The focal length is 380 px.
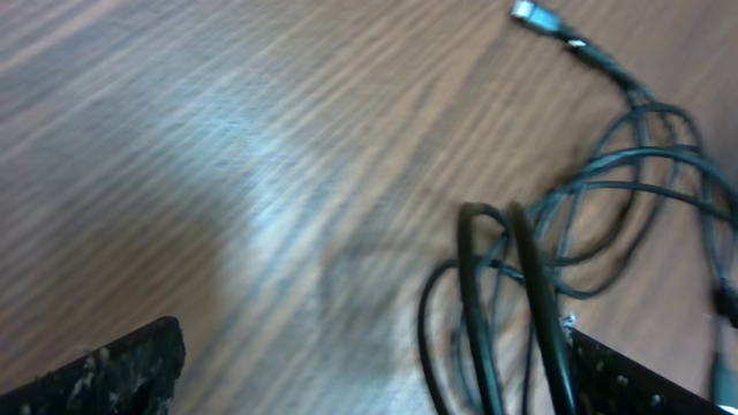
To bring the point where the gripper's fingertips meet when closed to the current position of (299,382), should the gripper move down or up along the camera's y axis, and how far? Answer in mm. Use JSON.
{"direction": "down", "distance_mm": 38}

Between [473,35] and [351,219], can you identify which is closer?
[351,219]

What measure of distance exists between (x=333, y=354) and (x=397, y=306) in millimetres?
35

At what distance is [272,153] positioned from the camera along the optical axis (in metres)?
0.150

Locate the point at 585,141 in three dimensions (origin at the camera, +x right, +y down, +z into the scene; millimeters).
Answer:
(128, -40, 221)

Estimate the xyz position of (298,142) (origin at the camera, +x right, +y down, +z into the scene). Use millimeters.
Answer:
(-30, -27, 155)

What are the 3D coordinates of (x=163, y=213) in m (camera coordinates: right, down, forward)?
(-0.075, 0.002, 0.135)

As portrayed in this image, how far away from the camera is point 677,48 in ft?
0.847

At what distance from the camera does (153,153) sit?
0.440ft

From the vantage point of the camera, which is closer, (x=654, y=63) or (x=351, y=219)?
(x=351, y=219)

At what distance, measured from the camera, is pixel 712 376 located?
0.269m

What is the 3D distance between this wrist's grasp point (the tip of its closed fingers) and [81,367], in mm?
59

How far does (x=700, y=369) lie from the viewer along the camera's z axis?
0.866ft

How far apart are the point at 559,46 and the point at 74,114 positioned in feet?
0.772

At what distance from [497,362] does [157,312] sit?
0.527ft

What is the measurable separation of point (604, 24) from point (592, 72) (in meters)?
0.034

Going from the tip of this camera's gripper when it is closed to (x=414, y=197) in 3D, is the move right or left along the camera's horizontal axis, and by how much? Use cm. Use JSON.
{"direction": "right", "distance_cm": 2.2}

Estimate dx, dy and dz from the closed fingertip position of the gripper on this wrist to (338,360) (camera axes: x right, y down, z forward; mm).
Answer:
(-13, 31, 65)

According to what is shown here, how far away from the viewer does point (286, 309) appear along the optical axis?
0.152 metres

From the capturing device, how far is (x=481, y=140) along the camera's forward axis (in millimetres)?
191

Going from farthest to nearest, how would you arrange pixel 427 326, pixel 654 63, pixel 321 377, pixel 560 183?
pixel 654 63 → pixel 560 183 → pixel 427 326 → pixel 321 377

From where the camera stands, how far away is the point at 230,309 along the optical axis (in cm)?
14.3

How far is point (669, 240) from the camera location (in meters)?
0.252

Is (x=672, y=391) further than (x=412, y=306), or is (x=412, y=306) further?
(x=412, y=306)

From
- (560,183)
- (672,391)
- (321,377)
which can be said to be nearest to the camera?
(672,391)

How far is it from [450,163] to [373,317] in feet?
0.269
